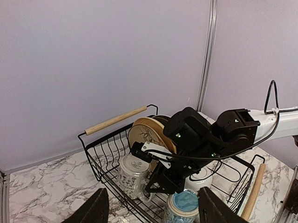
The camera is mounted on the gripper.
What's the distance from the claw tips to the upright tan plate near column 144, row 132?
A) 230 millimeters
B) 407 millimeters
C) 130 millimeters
B

